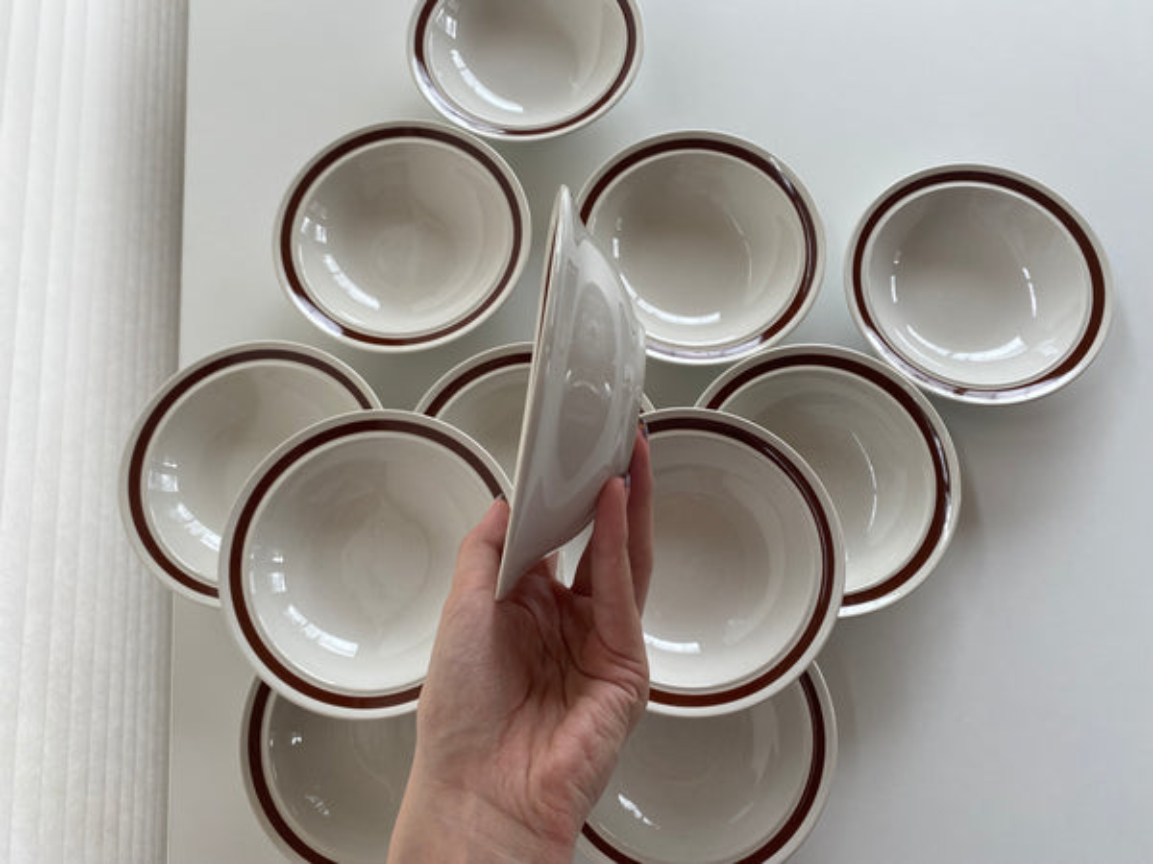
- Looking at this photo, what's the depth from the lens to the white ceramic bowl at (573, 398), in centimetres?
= 49.6
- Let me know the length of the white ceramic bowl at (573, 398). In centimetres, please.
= 15.8
